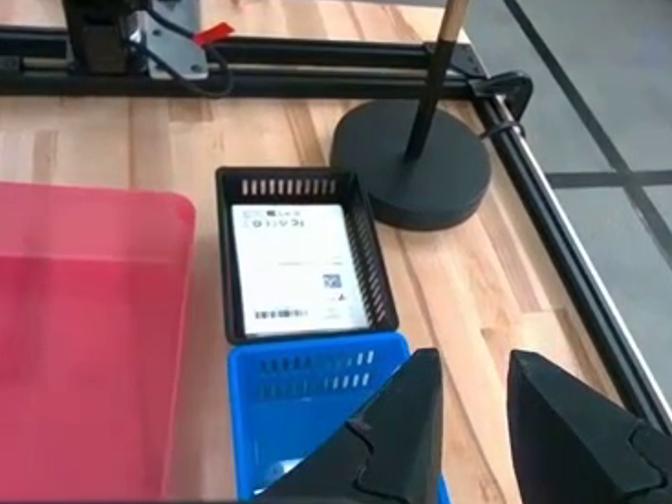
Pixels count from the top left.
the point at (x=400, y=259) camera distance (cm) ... 50.5
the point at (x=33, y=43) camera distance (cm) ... 57.5
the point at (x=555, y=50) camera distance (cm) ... 239.9
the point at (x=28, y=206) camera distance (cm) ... 43.6
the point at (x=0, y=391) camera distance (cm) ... 39.7
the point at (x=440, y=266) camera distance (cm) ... 50.5
